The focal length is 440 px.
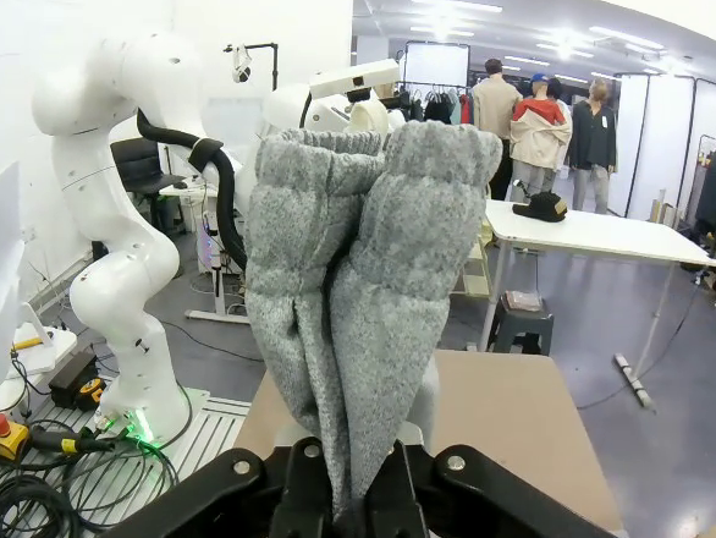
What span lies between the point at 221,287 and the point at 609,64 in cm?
626.5

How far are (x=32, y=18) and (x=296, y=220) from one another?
3.149m

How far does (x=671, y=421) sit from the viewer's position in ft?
5.945

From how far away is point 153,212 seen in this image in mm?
3309

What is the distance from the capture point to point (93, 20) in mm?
2504

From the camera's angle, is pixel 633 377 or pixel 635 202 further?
pixel 635 202

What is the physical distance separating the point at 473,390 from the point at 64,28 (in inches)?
128.13

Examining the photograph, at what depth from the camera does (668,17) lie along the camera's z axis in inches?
117.97

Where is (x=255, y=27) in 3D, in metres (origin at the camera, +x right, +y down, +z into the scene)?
(-0.939, -2.233, 3.608)

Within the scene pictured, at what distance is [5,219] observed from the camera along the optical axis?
820 mm

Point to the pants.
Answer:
(357,298)

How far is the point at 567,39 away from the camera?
5.178m

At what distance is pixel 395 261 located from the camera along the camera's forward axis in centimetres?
8.8

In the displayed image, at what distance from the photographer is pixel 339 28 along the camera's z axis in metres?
3.629

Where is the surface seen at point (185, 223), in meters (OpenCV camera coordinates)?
(-1.625, -0.435, 3.948)

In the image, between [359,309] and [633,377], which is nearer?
[359,309]

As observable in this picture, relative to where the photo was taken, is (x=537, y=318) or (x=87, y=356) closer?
(x=87, y=356)

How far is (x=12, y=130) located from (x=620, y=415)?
384.2 cm
